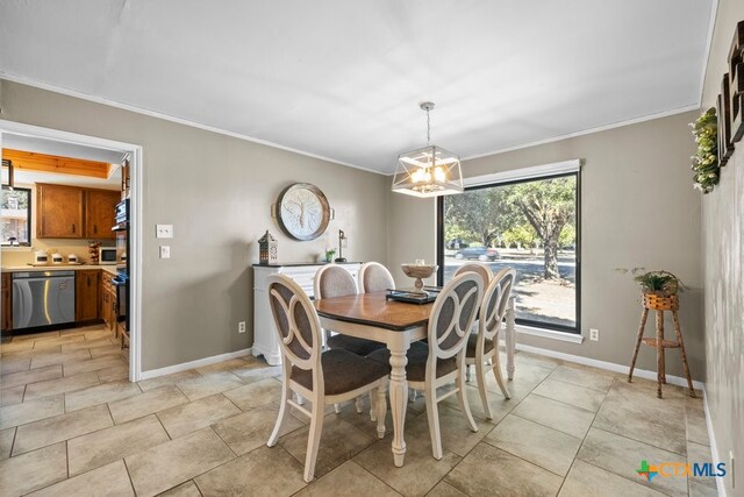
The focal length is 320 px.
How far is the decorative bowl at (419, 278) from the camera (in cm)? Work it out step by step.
Edge pixels: (401, 266), (437, 266)
Real span ~ 27.6 cm
Span in pixels = 437 - 401 = 36 px
Depth = focal length * real span / span in pixels = 320 * 27.6 / 36 = 245.3 cm
